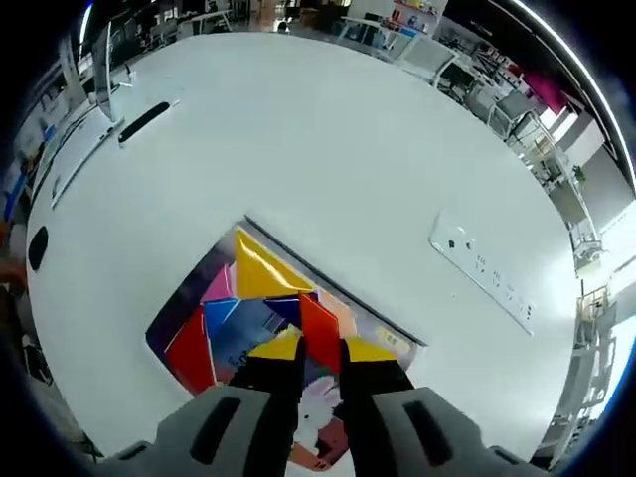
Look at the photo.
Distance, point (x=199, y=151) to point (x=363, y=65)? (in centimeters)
approximately 48.2cm
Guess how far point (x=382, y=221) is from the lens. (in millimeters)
approximately 206mm
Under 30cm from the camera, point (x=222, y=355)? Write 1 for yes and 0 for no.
1
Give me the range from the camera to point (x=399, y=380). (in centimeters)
approximately 6.3cm
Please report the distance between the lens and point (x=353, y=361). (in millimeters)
approximately 81mm
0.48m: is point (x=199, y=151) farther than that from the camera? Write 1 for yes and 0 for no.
0
